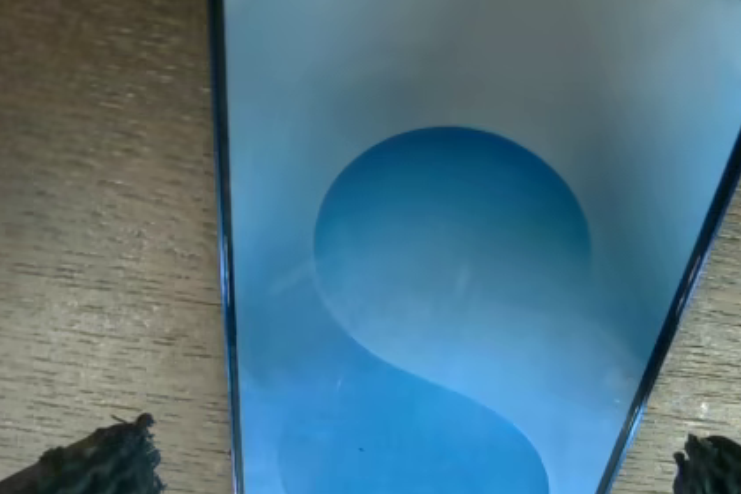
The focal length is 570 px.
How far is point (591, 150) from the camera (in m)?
0.09
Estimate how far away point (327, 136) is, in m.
0.09
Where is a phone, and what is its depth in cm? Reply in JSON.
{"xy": [493, 99], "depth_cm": 8.7}
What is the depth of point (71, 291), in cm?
11.7
